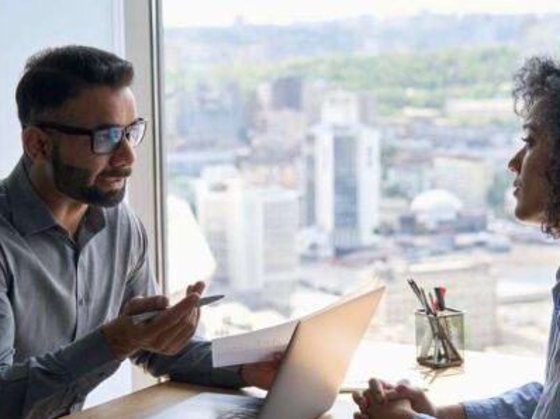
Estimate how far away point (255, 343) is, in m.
1.966
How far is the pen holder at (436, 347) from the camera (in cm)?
257.8
